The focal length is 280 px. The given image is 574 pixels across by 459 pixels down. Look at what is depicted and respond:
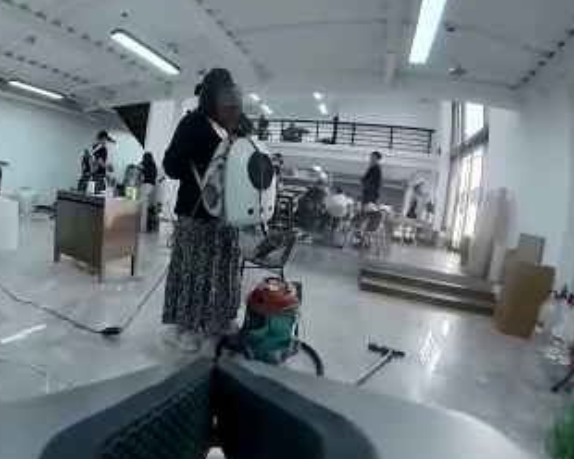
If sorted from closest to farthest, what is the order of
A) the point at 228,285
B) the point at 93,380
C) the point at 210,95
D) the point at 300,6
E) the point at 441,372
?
the point at 93,380 < the point at 210,95 < the point at 228,285 < the point at 441,372 < the point at 300,6

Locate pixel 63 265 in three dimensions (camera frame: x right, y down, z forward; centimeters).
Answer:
(-214.9, 38.4, 215.8)

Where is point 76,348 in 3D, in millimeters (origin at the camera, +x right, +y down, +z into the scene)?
(-1070, 660, 1138)

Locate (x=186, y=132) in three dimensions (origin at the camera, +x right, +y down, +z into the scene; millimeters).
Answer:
(-480, -483, 1257)

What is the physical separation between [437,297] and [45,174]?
723.1 centimetres

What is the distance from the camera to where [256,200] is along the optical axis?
1.248 m

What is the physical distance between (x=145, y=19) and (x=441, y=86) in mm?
3850

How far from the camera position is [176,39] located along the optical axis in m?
2.983

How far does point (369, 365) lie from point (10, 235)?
11.861ft

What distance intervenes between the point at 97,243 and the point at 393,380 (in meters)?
2.417

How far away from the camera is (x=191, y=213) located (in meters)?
1.346

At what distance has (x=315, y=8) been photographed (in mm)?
2413

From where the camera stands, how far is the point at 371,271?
384.9 cm

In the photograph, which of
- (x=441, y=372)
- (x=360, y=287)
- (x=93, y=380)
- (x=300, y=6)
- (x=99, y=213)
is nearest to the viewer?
(x=93, y=380)

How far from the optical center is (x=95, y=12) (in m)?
2.165

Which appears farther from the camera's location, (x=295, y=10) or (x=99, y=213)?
(x=295, y=10)

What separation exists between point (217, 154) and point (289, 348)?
1.168 metres

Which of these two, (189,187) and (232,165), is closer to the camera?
(232,165)

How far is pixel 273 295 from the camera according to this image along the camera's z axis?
1.523 m

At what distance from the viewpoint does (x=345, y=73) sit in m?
3.790

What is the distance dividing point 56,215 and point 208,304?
2032 mm

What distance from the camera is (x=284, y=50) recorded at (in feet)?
10.858

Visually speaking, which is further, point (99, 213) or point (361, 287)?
point (361, 287)
